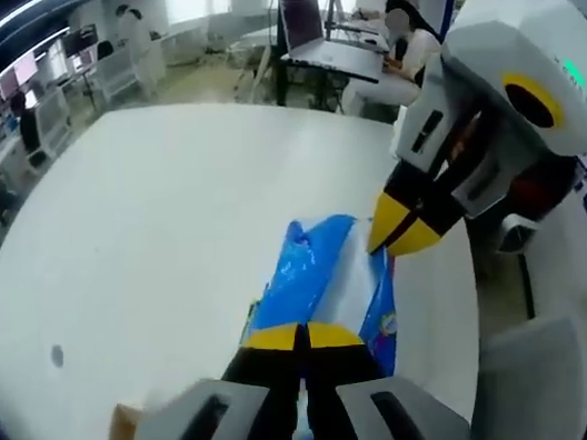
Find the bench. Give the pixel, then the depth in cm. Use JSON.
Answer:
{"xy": [161, 231], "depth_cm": 32.2}

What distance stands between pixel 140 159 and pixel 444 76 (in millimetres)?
555

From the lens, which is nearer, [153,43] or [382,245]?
[382,245]

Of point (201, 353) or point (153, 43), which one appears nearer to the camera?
point (201, 353)

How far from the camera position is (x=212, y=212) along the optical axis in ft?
1.132

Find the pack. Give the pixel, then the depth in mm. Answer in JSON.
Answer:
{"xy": [322, 276], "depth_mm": 147}

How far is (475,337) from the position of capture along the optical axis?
0.217 m

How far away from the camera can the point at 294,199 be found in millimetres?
360

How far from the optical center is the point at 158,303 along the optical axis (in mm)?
256

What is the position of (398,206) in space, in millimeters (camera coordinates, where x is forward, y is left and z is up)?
(124, -60, 8)

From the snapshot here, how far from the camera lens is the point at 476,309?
0.241 m

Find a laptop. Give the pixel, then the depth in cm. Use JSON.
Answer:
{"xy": [311, 26], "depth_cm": 57.4}

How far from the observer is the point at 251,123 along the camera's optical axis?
501mm

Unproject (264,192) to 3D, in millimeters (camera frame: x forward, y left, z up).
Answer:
(369, 47, 43)

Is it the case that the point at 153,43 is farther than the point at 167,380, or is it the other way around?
the point at 153,43

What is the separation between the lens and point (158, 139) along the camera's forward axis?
483 millimetres

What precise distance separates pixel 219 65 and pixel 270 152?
152.62 inches

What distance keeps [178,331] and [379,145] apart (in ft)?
1.597

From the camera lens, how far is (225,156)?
0.428 metres

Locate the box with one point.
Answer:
(123, 429)

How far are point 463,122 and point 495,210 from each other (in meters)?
0.826
